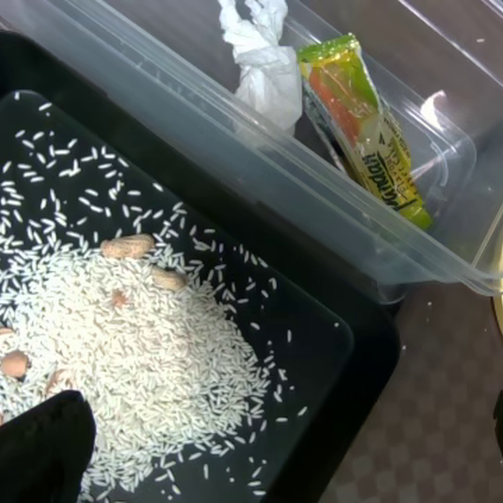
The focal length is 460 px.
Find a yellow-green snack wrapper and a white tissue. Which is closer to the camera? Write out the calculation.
Yellow-green snack wrapper: at (354, 120), depth ≈ 27.8 cm
White tissue: at (267, 91), depth ≈ 25.2 cm
Compare the depths: 25.2 < 27.8
Answer: white tissue
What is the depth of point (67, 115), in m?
0.254
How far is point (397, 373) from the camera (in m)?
0.281
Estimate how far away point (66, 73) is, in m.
0.229
